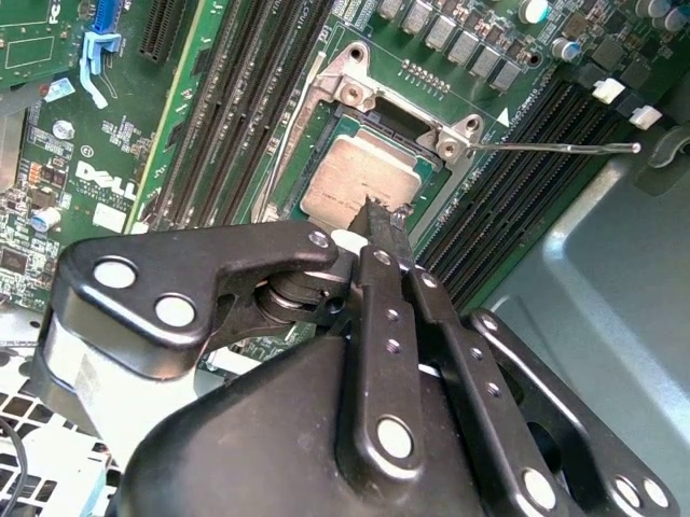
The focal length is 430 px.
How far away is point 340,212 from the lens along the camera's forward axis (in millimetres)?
189

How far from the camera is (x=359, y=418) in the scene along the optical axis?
61 millimetres

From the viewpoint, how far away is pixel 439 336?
0.327 ft

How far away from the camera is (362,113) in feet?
0.564

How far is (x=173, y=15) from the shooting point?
0.485 feet

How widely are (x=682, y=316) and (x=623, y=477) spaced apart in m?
0.082

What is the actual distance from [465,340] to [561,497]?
3.6 centimetres

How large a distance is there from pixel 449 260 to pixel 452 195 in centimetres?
3.3

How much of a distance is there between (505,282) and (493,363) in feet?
0.441

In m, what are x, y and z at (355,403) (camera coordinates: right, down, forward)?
(0.002, 0.022, 0.065)

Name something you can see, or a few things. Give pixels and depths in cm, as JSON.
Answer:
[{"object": "thin locking lever", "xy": [561, 147], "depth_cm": 13.4}]

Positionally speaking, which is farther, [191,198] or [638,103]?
[191,198]

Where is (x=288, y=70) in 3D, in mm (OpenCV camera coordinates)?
(-21, -72, 164)

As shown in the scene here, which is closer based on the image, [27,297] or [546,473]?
[546,473]

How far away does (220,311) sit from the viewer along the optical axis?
3.79 inches

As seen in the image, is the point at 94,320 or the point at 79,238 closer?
the point at 94,320

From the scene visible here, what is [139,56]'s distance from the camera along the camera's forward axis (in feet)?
0.530

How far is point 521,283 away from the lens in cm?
20.9
